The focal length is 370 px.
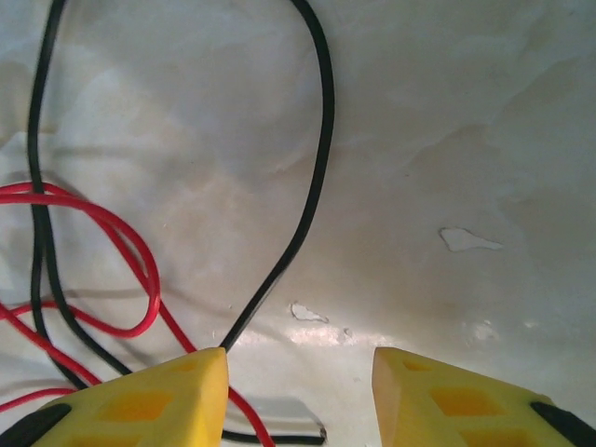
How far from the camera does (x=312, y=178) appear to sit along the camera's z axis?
0.351 ft

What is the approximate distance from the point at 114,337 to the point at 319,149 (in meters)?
0.105

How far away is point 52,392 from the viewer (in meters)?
0.148

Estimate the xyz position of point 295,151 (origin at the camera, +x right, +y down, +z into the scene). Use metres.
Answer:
(-0.001, -0.022, 0.107)

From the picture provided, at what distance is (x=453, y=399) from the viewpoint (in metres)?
0.071

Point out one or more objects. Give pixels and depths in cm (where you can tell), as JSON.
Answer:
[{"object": "black cable", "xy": [325, 140]}, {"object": "tabletop", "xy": [447, 140], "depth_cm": 9.7}]

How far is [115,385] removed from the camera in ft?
0.232

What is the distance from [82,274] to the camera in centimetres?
13.6

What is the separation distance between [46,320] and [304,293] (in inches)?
4.26

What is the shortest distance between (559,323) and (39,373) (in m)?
0.191

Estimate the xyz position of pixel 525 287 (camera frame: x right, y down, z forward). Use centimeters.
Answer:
(6.3, 1.7, 10.0)

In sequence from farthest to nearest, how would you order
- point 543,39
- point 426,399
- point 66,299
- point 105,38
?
point 66,299, point 105,38, point 543,39, point 426,399

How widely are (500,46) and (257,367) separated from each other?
0.390 ft

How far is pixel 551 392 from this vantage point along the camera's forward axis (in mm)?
104

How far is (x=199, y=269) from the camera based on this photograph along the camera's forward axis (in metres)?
0.123

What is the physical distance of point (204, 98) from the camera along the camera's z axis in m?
0.110

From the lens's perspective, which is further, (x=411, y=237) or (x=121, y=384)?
(x=411, y=237)
